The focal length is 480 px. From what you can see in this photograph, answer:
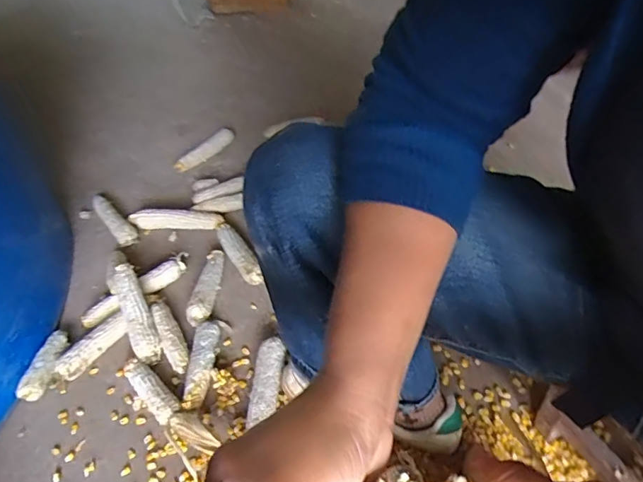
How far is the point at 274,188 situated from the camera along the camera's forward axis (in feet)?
1.152

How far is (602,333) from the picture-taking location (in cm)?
37.5

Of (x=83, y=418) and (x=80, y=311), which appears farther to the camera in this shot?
(x=80, y=311)

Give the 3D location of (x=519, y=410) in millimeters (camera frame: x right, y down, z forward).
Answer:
(277, 237, 669)

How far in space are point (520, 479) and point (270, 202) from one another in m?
0.229

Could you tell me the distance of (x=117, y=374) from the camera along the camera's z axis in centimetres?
75.4

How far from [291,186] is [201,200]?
2.257 feet

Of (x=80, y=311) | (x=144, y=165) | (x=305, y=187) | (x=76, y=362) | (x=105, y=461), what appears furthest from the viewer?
(x=144, y=165)

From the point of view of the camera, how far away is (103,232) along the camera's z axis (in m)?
1.008

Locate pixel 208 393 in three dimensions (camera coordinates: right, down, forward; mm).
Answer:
(-167, 226, 712)

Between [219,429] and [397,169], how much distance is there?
520 mm

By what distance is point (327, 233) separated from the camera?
0.353m

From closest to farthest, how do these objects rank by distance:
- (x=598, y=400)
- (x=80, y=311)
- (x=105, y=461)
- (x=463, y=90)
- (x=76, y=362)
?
1. (x=463, y=90)
2. (x=598, y=400)
3. (x=105, y=461)
4. (x=76, y=362)
5. (x=80, y=311)

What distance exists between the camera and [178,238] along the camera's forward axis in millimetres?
955

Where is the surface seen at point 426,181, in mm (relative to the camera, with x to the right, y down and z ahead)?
(63, -35, 289)

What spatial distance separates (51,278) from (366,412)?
0.813m

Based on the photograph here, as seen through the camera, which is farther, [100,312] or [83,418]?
[100,312]

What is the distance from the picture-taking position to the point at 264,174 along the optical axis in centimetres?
35.8

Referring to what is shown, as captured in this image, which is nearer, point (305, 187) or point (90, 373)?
point (305, 187)

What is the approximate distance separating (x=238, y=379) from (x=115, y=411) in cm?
18.5

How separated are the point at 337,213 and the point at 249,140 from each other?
924 mm

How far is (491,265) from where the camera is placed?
0.377 m

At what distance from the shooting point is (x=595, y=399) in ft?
1.266
